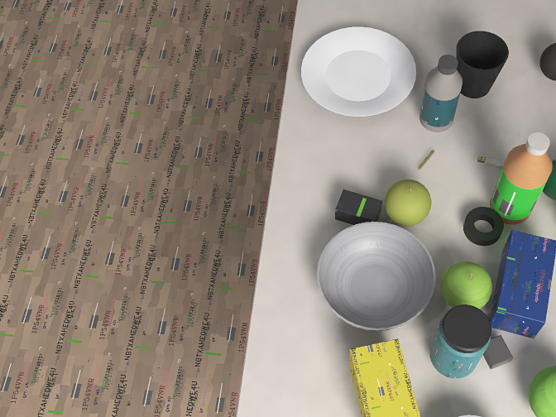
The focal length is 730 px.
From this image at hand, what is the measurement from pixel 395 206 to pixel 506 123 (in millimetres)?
286

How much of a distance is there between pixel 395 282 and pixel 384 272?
2.3 cm

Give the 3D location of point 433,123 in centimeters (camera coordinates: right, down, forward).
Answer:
(26.1, -14.2, 121.1)

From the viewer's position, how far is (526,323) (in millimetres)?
1005

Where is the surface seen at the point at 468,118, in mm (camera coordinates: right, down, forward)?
(328, -155, 1239)

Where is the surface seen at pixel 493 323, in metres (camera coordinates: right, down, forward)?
(0.312, 0.166, 1.039)

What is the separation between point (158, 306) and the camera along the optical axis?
187.1 centimetres

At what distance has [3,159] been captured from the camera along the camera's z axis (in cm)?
212.7

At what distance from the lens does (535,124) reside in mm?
1225

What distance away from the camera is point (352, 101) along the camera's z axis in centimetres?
126.7

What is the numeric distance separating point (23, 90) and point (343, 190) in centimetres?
144.7

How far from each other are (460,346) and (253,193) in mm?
1159

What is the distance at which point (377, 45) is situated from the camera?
4.324 feet

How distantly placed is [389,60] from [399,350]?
1.852ft

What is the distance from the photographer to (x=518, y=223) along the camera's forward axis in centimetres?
113.5

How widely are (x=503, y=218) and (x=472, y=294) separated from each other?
17.2cm

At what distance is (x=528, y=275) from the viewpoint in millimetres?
1020

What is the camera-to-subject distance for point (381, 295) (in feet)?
3.569
